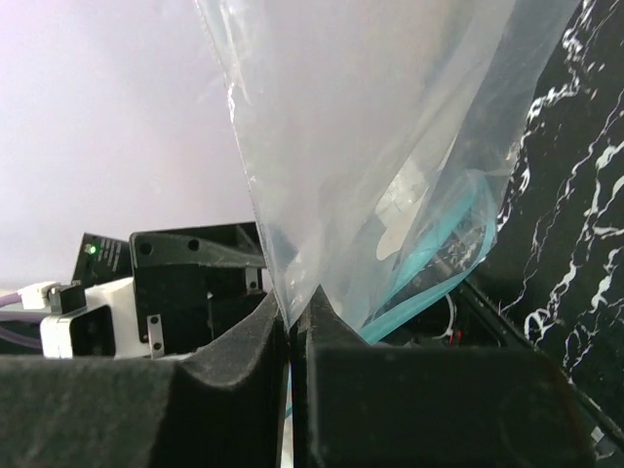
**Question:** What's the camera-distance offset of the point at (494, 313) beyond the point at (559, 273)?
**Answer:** 2.8 in.

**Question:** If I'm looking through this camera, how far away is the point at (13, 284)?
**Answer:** 28.6 in.

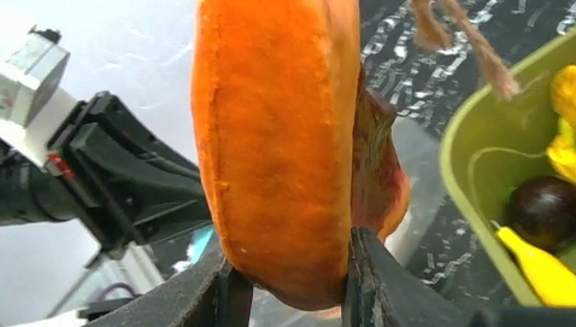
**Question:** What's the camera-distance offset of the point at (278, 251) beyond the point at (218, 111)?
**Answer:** 0.8 in.

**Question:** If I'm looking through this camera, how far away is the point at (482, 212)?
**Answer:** 17.0 in.

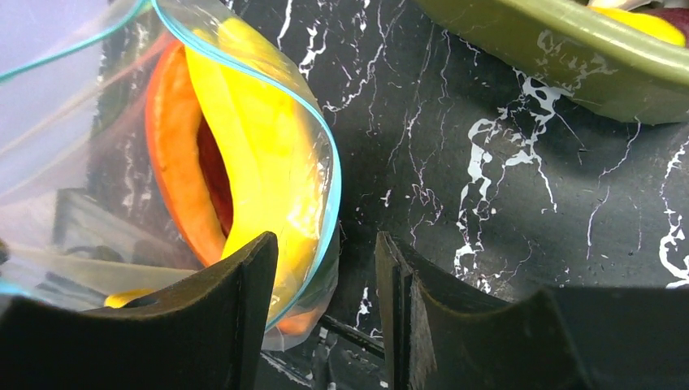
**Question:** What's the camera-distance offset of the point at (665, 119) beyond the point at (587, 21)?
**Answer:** 3.8 in.

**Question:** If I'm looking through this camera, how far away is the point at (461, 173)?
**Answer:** 11.5 in.

